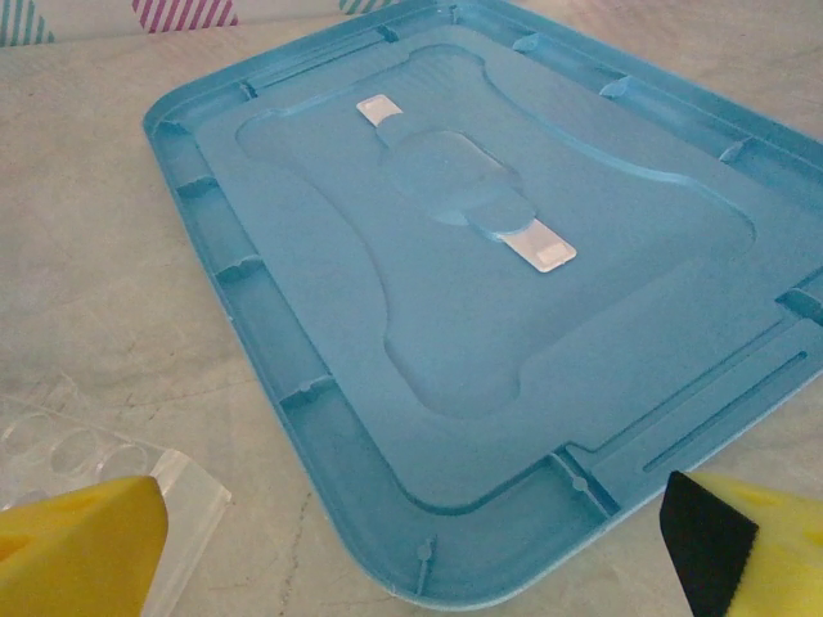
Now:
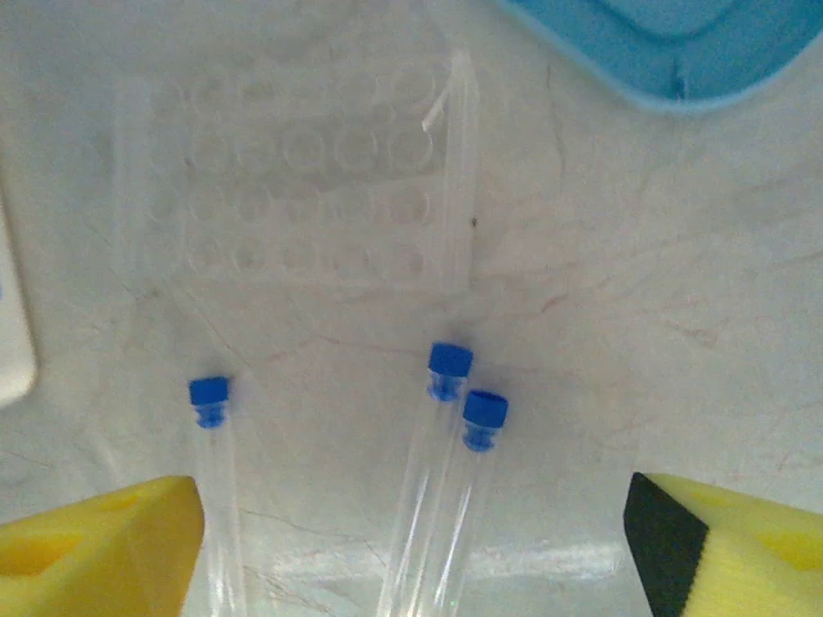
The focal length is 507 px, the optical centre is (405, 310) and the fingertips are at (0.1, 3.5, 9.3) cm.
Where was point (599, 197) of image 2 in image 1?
out of view
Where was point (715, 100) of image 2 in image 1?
[454, 604]
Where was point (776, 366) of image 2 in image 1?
out of view
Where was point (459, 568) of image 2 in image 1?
out of view
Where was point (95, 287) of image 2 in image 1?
out of view
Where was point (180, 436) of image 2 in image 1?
out of view
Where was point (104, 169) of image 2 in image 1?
out of view
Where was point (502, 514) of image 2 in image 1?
out of view
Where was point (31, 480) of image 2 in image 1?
out of view
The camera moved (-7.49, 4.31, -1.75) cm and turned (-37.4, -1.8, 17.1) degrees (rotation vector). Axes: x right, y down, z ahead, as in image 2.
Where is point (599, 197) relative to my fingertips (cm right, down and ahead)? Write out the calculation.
Same point in image 1: out of view, so can't triangulate
Depth ≈ 18.0 cm
Right of the camera = (x - centre x) * depth / focal length = (599 - 405) * 18.0 / 507 = 6.9 cm
Down from the camera = (y - centre y) * depth / focal length = (197 - 310) * 18.0 / 507 = -4.0 cm
Offset = (right, down, depth) - fingertips = (6.9, -4.0, 18.0) - (0.1, 3.5, 9.3) = (6.8, -7.5, 8.7) cm
Would closing now pinch that exact spot? no
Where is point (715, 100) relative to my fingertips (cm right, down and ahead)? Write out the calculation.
Same point in image 1: (454, 604)
Lens distortion: small
Without the rotation = (454, 604) rotated by (37.4, 1.8, -17.1) degrees = (491, 224)
Parallax in x = 491 - 715 = -224 px
Pixels from centre = 491 - 405 = 86 px
Depth = (focal length * move right - pixels from centre * move ahead) / parallax = (507 * (-7.49) - 86 * (-1.75)) / (-224) = (-3797.43 - (-150.5)) / (-224) = -3646.93 / (-224) = 16.3 cm
Right of the camera = (x - centre x) * depth / focal length = (715 - 405) * 16.3 / 507 = 10.0 cm
Down from the camera = (y - centre y) * depth / focal length = (100 - 310) * 16.3 / 507 = -6.8 cm
Offset = (right, down, depth) - fingertips = (10.0, -6.8, 16.3) - (0.1, 3.5, 9.3) = (9.9, -10.3, 7.0) cm
Would closing now pinch that exact spot? no
